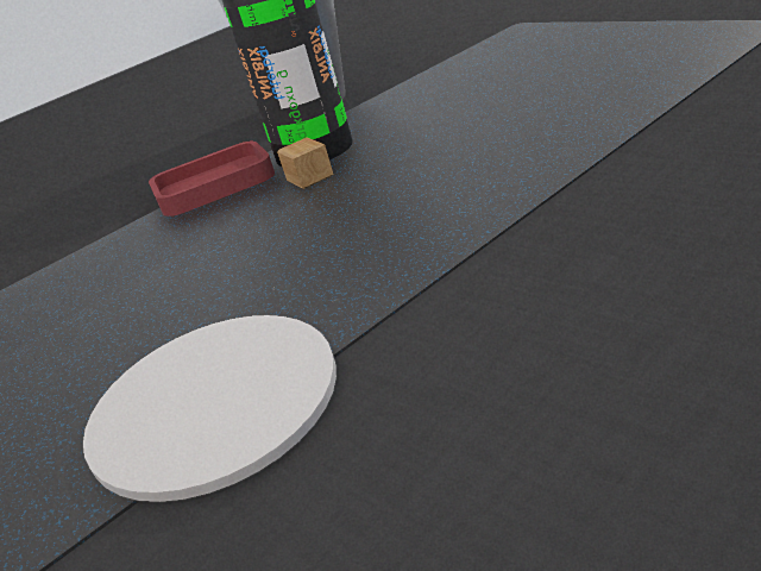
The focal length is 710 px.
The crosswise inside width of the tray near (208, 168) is 4.1 centimeters.
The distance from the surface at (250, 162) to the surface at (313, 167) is 6.8 centimeters.
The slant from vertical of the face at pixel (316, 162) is 0°.
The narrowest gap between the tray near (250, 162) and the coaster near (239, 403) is 13.8 centimeters.
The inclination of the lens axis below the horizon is 31°.
